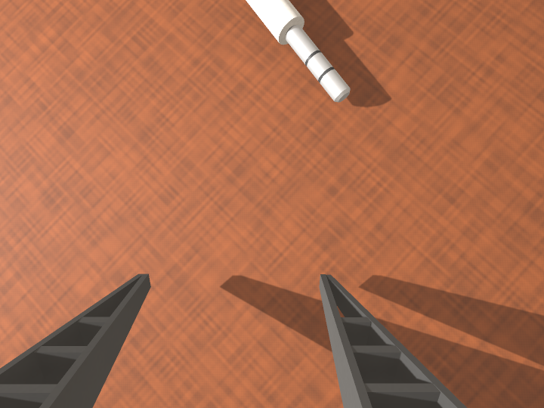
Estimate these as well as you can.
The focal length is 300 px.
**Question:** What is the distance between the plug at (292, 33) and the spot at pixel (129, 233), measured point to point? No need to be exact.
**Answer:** About 3 in.

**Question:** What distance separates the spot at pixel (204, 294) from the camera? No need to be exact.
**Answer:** Looks like 4 in.

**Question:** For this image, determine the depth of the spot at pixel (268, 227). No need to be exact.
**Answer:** Roughly 4 in from the viewpoint.

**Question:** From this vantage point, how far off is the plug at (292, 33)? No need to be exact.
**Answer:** It's 4 in away.

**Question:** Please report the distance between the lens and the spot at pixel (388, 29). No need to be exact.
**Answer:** Its depth is about 4 in.

